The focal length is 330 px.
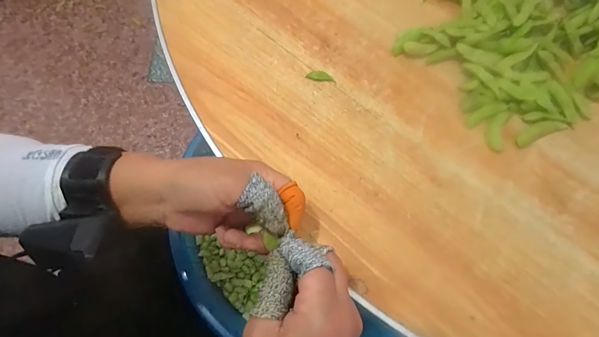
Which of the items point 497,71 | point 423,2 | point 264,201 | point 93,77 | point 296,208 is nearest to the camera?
point 264,201

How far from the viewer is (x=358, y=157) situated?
12.77 inches

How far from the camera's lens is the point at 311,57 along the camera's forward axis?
0.364m

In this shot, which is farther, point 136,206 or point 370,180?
point 370,180

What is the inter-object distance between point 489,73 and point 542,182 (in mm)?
120

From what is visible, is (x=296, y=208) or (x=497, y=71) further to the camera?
(x=497, y=71)

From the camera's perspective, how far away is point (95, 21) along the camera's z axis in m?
1.391

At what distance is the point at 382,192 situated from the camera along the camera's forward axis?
12.38 inches

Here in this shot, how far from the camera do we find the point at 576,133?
1.128 ft

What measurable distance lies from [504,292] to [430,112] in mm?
177

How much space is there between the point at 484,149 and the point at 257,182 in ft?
0.787

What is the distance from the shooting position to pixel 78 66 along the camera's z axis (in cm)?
126.9

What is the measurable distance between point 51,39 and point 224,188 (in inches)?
61.80

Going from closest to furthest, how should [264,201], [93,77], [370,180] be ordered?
1. [264,201]
2. [370,180]
3. [93,77]

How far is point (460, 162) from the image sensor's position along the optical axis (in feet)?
1.074

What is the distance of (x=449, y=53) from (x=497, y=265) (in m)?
0.218

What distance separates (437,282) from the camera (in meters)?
0.288

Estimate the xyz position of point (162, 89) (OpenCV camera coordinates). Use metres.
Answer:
(-0.520, -0.299, 1.253)

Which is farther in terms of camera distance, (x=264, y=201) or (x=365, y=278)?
(x=365, y=278)

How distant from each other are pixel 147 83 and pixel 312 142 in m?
1.129

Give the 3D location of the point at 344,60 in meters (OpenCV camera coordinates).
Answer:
(0.048, -0.118, 0.366)

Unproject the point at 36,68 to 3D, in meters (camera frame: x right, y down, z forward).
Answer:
(-1.008, -0.384, 1.249)

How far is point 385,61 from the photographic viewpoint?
0.369 metres
